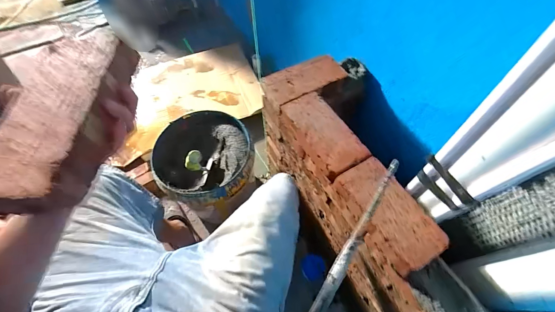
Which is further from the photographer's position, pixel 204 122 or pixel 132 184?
pixel 204 122

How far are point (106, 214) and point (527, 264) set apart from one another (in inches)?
31.04

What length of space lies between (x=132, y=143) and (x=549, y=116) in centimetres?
131.8

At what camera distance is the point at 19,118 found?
28.6 cm

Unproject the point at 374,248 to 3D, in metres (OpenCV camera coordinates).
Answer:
(0.200, 0.190, 0.548)

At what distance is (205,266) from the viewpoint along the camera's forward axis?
0.50 meters

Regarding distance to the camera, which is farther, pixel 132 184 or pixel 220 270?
pixel 132 184

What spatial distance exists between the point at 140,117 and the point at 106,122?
3.346 ft

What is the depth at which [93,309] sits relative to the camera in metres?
0.41

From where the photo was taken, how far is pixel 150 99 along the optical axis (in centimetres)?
126.4

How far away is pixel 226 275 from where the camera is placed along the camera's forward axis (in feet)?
1.53

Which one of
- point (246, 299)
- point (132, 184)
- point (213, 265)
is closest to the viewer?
point (246, 299)

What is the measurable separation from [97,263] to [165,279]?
5.28 inches

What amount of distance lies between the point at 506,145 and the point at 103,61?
54.3 centimetres

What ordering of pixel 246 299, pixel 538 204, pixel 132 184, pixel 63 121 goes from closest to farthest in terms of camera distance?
pixel 63 121 < pixel 246 299 < pixel 538 204 < pixel 132 184

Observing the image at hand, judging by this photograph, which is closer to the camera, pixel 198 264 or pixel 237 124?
pixel 198 264

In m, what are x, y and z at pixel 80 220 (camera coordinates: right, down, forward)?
(-0.391, 0.128, 0.527)

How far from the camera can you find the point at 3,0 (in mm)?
1788

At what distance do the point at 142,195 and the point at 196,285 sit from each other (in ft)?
1.14

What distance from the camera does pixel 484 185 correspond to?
1.406ft

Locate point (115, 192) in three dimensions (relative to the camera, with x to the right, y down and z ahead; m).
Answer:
(-0.376, 0.085, 0.617)

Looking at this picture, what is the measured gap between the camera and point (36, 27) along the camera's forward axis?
5.458 ft

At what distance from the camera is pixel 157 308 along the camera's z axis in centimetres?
43.1
